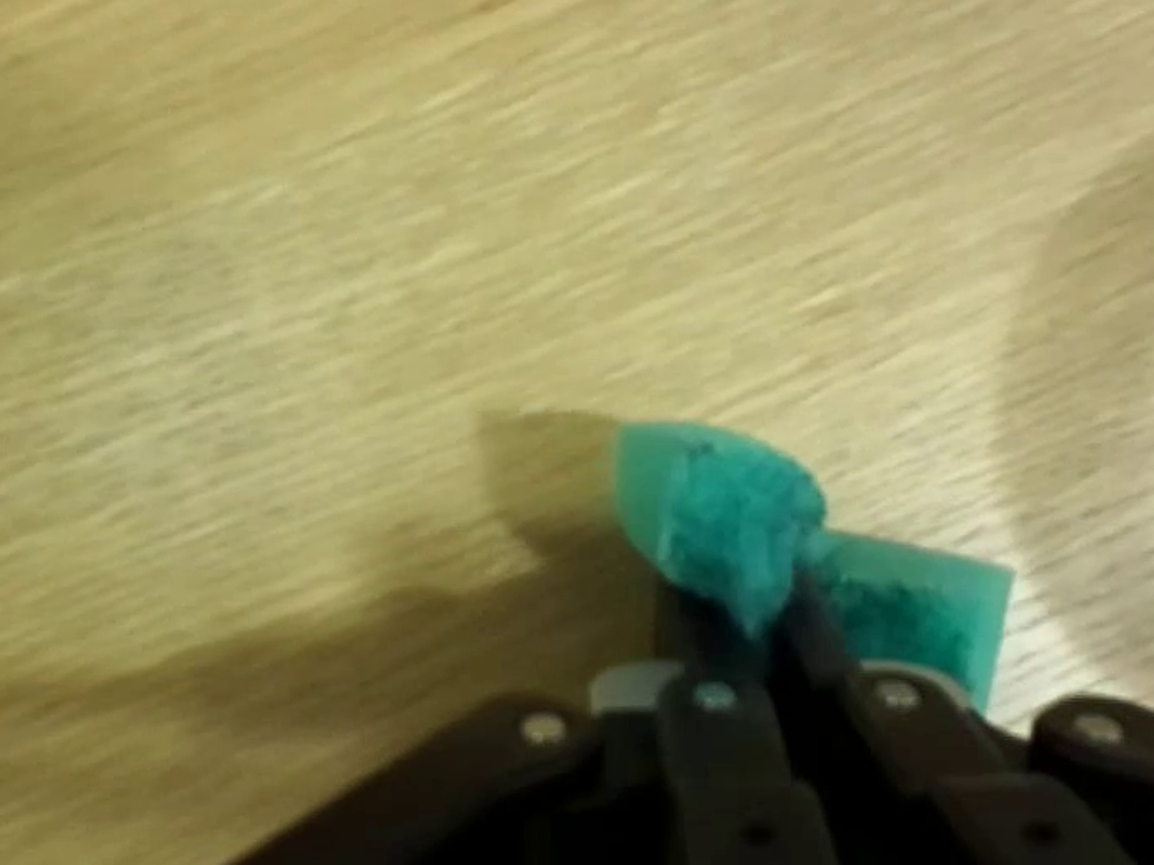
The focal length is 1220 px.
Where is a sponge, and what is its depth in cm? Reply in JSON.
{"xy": [716, 495], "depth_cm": 15.3}
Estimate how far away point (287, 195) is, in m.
0.175
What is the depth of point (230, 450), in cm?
17.5
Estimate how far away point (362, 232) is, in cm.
17.6
